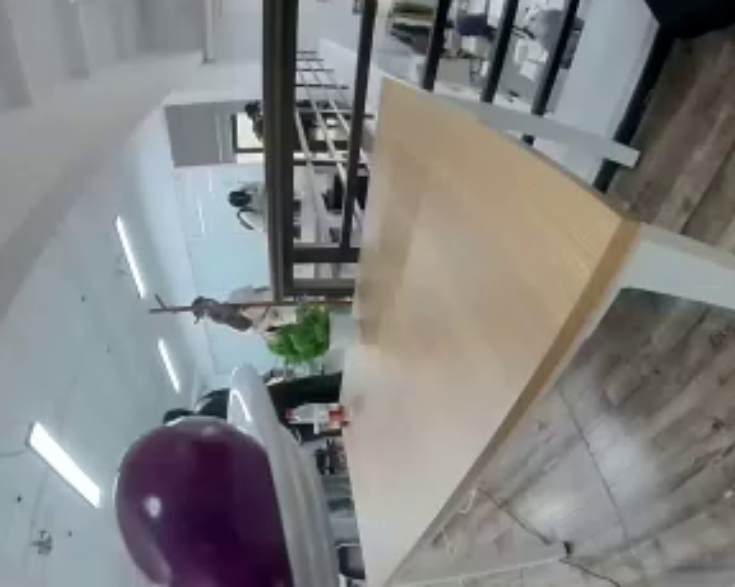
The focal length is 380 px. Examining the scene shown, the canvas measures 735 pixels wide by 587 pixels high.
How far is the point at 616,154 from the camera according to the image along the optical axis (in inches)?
38.41

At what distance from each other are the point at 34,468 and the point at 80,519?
98.9 centimetres

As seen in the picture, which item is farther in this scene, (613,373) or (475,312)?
(613,373)

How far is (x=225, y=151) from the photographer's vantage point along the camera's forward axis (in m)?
5.21

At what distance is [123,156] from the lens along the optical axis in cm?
483.6

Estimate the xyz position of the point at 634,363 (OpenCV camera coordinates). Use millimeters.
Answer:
(729, 144, 962)

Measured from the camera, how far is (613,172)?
3.458 feet

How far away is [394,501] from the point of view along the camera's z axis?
2.361ft

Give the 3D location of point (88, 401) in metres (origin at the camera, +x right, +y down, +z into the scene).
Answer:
(-3.489, 1.139, 3.979)

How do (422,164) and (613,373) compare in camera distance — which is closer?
(422,164)

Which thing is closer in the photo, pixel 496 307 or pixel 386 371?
pixel 496 307

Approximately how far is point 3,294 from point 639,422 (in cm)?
218.8

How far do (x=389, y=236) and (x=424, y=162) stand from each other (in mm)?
215

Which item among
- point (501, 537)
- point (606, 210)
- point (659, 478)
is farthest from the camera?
point (501, 537)

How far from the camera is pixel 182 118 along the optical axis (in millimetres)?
4844

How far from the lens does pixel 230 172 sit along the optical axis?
533.4 cm

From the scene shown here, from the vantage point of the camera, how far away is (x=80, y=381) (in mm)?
3895

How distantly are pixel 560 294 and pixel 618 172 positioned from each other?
963 mm

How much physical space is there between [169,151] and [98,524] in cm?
493.7

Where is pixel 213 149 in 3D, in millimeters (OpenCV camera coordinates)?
(-1994, -2030, 5156)

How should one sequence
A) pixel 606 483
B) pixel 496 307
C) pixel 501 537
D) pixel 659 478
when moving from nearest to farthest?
pixel 496 307, pixel 659 478, pixel 606 483, pixel 501 537

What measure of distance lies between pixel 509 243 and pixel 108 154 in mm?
2937

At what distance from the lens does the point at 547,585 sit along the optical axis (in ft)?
3.50
